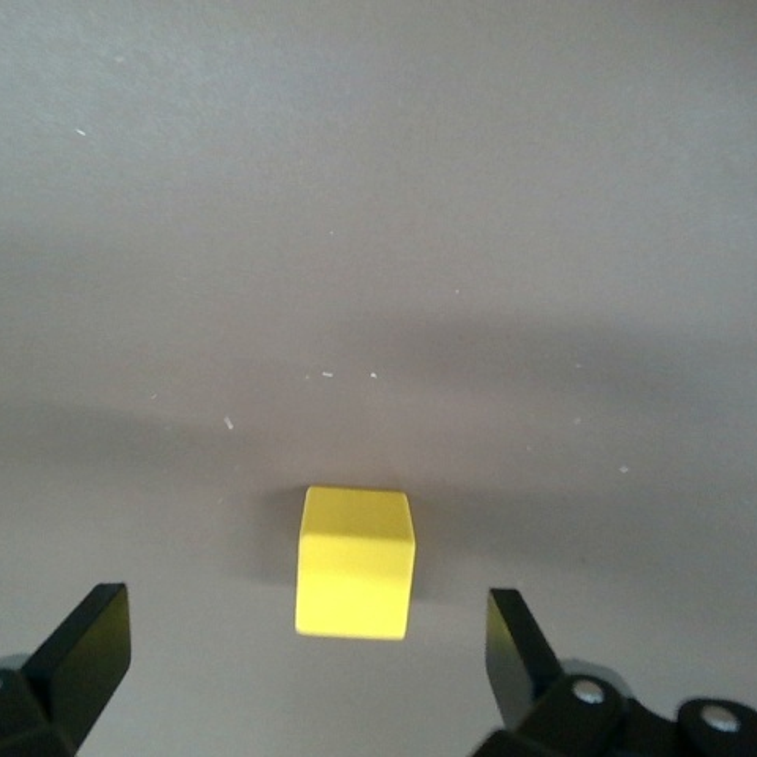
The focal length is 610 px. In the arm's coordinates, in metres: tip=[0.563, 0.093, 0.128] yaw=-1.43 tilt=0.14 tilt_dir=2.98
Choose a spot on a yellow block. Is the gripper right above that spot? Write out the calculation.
Yellow block: pixel (358, 544)
Where the gripper would land: (340, 435)
Error right in the image ≈ 0.010 m
Error up in the image ≈ -0.033 m
Image right, in the arm's axes = (cos(yaw), sin(yaw)) = (cos(-1.43), sin(-1.43)) = (0.140, -0.990)
Image up, in the arm's axes = (-sin(yaw), cos(yaw)) = (0.990, 0.140)
Move = error right × image right + error up × image up = 0.010 × (0.140, -0.990) + (-0.033) × (0.990, 0.140) = (-0.031, -0.015) m
New position = tip + move = (0.563, 0.093) + (-0.031, -0.015) = (0.532, 0.078) m
Distance to move = √((-0.031)² + (-0.015)²) = 0.034 m
Lined up (within 0.02 m)? 0.034 ≥ 0.02, so no
